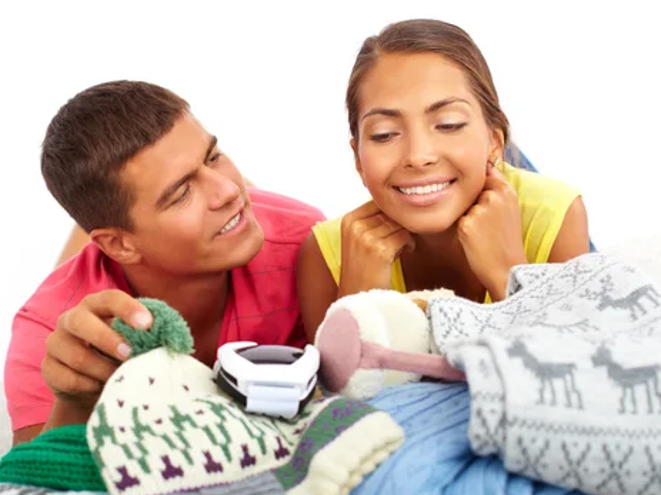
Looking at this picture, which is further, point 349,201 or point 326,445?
point 349,201

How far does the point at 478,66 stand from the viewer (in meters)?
1.07

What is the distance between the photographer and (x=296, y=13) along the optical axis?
228cm

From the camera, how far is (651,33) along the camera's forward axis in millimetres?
2330

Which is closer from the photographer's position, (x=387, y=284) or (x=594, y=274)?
(x=594, y=274)

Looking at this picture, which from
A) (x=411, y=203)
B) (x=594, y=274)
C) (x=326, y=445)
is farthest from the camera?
(x=411, y=203)

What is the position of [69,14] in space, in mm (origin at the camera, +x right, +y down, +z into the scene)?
(-662, -590, 2134)

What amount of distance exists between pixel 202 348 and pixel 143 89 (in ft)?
1.21

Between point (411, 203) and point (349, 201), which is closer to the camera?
point (411, 203)

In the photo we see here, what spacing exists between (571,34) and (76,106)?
5.33 ft

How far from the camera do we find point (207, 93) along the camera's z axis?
2.29 m

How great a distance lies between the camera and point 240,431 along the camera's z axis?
527mm

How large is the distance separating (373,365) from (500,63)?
182cm

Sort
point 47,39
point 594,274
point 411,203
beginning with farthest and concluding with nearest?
point 47,39 → point 411,203 → point 594,274

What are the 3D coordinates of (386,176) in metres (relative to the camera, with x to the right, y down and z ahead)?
(0.06, -0.08, 1.00)

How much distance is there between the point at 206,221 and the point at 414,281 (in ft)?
1.08

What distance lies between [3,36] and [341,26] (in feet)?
2.85

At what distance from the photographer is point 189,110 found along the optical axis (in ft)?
3.68

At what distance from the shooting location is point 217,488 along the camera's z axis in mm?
490

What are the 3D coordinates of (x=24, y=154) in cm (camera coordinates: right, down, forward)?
(-78, -24, 215)

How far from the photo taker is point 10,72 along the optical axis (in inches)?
82.6

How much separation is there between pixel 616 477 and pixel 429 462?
105 millimetres

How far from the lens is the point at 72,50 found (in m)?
2.16
